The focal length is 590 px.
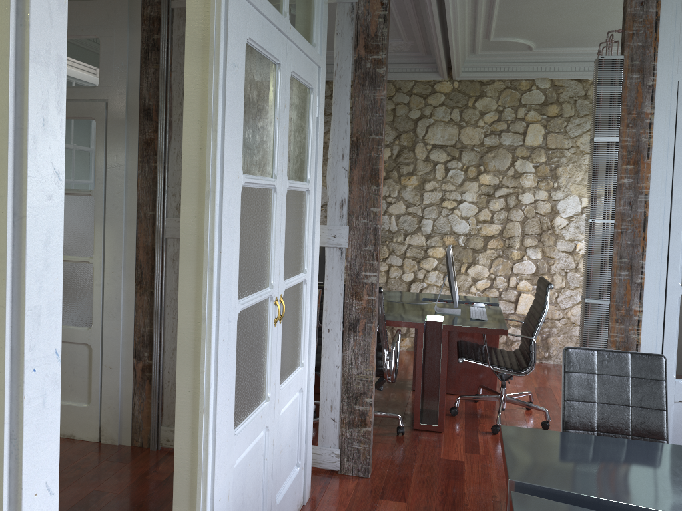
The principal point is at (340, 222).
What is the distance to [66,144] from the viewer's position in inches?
142

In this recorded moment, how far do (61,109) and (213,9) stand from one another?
819 mm

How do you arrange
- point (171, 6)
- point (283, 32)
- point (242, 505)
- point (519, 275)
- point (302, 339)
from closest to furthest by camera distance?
point (242, 505)
point (283, 32)
point (302, 339)
point (171, 6)
point (519, 275)

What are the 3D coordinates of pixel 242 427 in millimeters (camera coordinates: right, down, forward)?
(-350, 725, 2084)

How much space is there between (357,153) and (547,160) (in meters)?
3.19

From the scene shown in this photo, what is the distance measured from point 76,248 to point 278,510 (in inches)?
80.0

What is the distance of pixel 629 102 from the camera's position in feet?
9.35

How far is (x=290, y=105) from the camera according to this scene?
2.50m

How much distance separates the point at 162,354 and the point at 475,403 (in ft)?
7.96

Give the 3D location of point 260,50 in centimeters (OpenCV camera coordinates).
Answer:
(-29, -61, 210)

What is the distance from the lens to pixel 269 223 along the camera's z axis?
230cm

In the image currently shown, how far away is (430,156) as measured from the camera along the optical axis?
599cm

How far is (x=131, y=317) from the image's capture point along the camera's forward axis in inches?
139

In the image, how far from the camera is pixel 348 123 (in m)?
3.24

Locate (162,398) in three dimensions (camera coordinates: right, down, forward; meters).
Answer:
(-1.08, 1.06, 3.55)

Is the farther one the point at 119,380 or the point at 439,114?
the point at 439,114

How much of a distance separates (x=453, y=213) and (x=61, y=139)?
5.16 metres

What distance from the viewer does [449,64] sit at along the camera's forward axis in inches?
233

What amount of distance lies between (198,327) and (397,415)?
2.41 m

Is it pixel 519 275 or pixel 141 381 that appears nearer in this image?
pixel 141 381

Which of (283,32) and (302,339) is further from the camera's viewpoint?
(302,339)

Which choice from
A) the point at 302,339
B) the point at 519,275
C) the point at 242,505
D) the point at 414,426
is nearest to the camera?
the point at 242,505

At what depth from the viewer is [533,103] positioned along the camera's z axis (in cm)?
576
